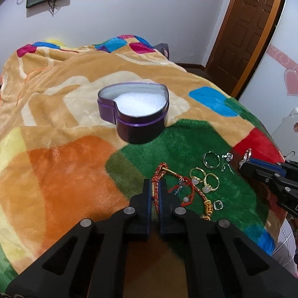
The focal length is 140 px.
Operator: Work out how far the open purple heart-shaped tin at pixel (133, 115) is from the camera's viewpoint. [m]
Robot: Approximately 0.143 m.
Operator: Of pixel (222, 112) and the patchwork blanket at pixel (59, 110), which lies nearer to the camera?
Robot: The patchwork blanket at pixel (59, 110).
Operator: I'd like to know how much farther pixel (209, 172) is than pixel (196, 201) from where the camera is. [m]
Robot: Approximately 0.022 m.
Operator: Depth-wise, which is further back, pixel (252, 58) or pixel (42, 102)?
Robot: Pixel (252, 58).
